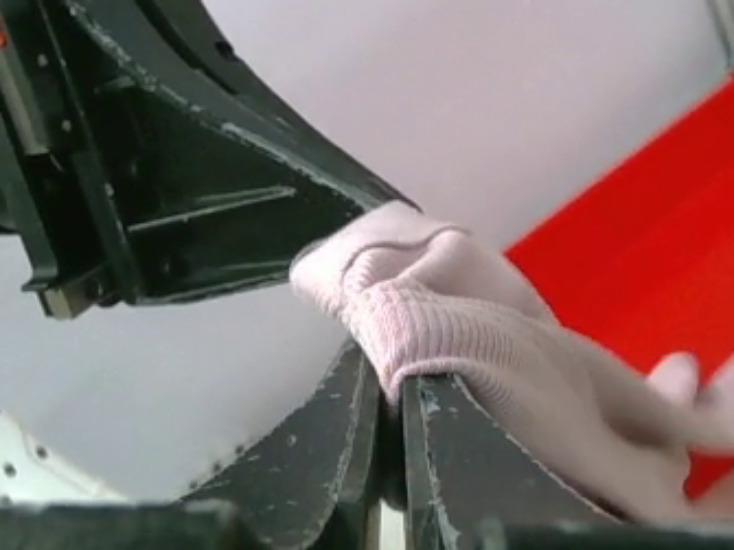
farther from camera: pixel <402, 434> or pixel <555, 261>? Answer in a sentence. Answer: Of pixel <402, 434> and pixel <555, 261>, the one sitting further away is pixel <555, 261>.
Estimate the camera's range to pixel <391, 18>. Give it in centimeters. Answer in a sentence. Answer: The estimated depth of pixel <391, 18> from the camera is 81.8cm.
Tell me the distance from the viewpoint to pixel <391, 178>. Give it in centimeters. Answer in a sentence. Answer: Pixel <391, 178> lies at roughly 88.8cm from the camera.
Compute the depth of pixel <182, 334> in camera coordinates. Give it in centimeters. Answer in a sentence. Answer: Relative to the camera, pixel <182, 334> sits at a depth of 85.8cm.
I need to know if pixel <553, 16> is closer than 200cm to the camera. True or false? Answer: True.
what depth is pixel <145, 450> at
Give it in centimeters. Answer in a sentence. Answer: Seen from the camera, pixel <145, 450> lies at a depth of 89.0cm.
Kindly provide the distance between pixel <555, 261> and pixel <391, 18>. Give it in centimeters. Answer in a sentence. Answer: The Euclidean distance from pixel <555, 261> to pixel <391, 18> measures 28.2cm.
